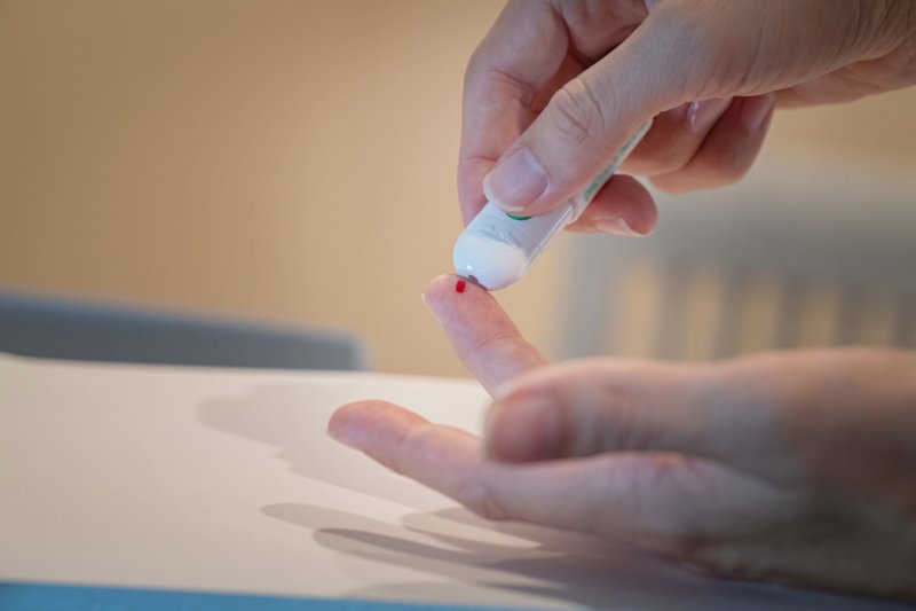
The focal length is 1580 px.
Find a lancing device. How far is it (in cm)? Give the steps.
Pixel: (523, 236)
Opposite edges: (459, 273), (649, 126)
Apparent size = √((649 - 459)² + (273 - 126)²) = 240 px
True size ≈ 6.8 cm
Depth = focal length × true size / apparent size = 1580 × 6.8 / 240 = 44.8 cm
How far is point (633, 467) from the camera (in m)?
0.349
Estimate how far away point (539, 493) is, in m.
0.358
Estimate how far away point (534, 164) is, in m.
0.447
